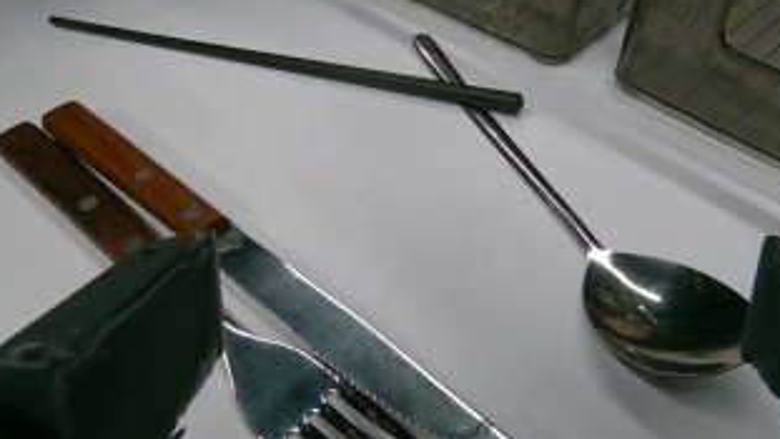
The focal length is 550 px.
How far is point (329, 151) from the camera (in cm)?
20.1
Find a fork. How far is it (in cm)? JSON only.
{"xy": [287, 390], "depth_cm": 13.9}
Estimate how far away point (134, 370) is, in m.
0.07
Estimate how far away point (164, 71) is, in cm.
24.1
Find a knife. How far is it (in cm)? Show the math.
Position in the image: (354, 349)
Edges: (262, 304), (291, 266)
Span in pixels = √((291 - 262)² + (304 - 266)²) = 48 px
True span ≈ 1.4 cm
Depth = focal length · true span / span in pixels = 550 · 1.4 / 48 = 16.0 cm
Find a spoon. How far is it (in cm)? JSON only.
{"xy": [663, 312], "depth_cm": 14.0}
